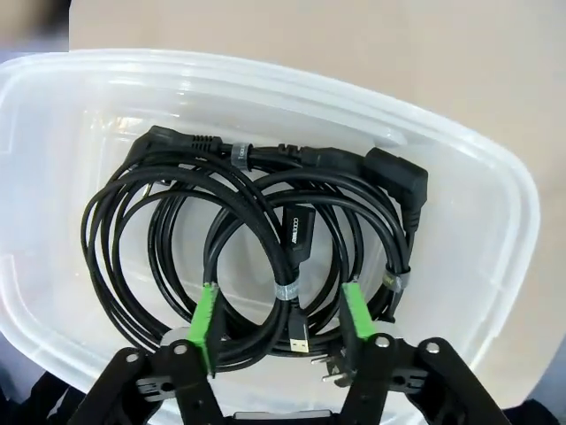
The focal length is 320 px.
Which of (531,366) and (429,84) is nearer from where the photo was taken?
(429,84)

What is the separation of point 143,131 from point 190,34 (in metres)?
0.088

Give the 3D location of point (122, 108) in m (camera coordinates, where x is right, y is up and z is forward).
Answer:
(-0.133, 0.091, 0.233)

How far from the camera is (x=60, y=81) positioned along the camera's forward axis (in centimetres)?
15.0

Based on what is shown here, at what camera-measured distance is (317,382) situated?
28.1 cm

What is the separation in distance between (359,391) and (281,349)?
15.0 centimetres

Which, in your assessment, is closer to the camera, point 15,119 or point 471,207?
point 15,119

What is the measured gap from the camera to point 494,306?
0.438 feet

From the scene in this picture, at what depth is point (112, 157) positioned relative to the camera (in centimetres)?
24.4

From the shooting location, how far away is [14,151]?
16.7 cm

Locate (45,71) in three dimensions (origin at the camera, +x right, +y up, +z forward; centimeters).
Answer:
(-13.0, 8.1, 12.8)

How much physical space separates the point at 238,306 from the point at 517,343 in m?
0.297

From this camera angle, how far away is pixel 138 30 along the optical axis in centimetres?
22.1

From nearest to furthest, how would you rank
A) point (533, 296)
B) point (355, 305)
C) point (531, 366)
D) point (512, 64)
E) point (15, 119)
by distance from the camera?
point (355, 305) → point (15, 119) → point (512, 64) → point (533, 296) → point (531, 366)

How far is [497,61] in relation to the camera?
20.1 centimetres

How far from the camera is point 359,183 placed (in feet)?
0.636

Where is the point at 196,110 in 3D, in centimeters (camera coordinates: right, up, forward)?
(-6.6, 8.3, 23.2)

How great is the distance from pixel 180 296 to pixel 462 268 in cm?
23.7

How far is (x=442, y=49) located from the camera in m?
0.205

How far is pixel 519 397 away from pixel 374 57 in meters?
0.424

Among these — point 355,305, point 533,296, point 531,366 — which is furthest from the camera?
point 531,366

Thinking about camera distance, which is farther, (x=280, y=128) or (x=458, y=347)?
(x=458, y=347)

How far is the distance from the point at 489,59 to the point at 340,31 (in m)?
0.128
